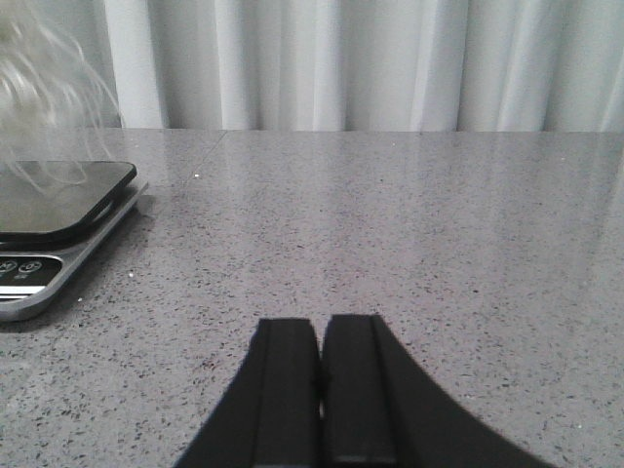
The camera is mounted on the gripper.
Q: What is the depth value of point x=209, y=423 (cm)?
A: 7.3 cm.
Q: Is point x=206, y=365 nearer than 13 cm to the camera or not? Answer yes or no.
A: No.
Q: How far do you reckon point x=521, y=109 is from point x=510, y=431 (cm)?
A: 57.6 cm.
